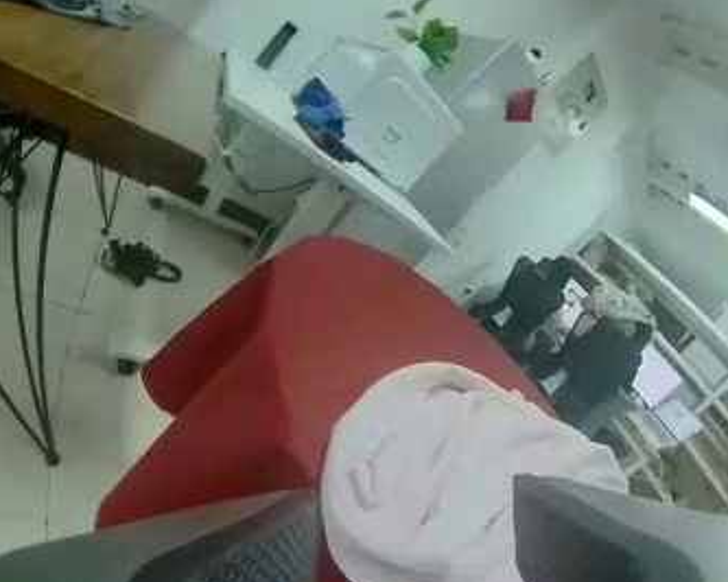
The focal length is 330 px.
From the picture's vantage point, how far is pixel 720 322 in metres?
2.716

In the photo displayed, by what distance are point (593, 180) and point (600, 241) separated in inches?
32.51

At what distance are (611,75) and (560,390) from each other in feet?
6.559

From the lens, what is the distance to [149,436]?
71.0 cm

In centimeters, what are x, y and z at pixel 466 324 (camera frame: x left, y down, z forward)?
(-18.4, 6.0, 56.9)

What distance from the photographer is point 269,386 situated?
19.0 centimetres

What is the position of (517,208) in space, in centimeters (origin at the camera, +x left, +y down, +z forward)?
(-106.6, -60.7, 216.8)

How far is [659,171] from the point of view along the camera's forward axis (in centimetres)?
256.5

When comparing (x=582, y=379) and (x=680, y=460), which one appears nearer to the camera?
(x=582, y=379)

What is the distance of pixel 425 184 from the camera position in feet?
4.426

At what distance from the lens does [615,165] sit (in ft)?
7.737

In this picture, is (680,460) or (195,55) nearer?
(195,55)

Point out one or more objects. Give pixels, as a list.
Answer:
- pink garment [427, 493]

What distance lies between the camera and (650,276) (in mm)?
2446

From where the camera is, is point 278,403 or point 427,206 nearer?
point 278,403

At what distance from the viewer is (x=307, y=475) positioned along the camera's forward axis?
15.6 centimetres

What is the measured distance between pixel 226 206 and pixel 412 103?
3.557ft

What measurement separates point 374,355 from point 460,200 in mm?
1346
